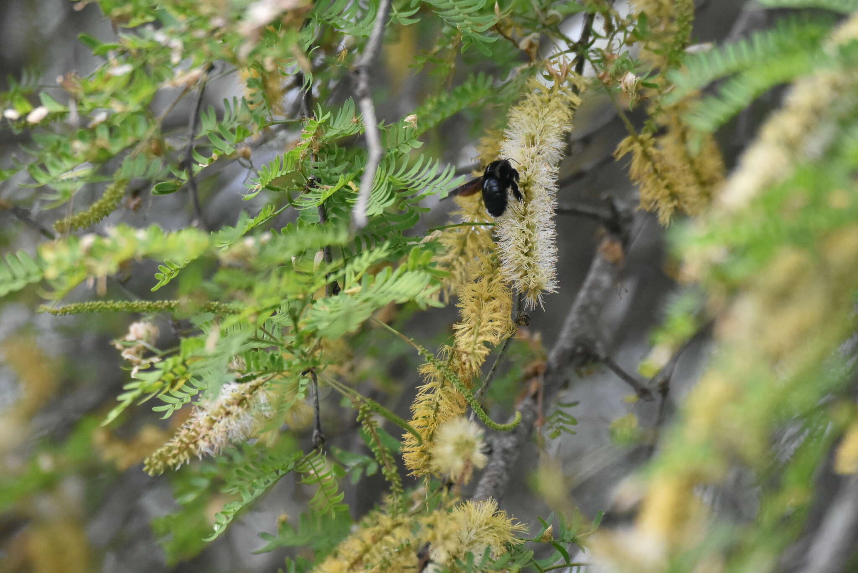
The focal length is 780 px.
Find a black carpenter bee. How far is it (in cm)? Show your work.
Pixel: (493, 186)
Edge pixels: (450, 194), (517, 177)
Span in pixels = sqrt((517 - 450)^2 + (194 - 177)^2) = 69 px
Real span ≈ 2.5 cm
Distance = focal length * real span / span in pixels = 780 * 2.5 / 69 = 28.3 cm
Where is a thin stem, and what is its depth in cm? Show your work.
Pixel: (189, 156)
Edge pixels: (197, 220), (207, 72)
Span in pixels = sqrt((207 - 197)^2 + (220 - 72)^2) = 148 px
Real span ≈ 5.2 cm
Distance = focal length * real span / span in pixels = 780 * 5.2 / 148 = 27.4 cm
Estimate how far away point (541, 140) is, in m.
0.284
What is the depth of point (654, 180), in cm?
33.3
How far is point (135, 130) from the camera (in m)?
0.252
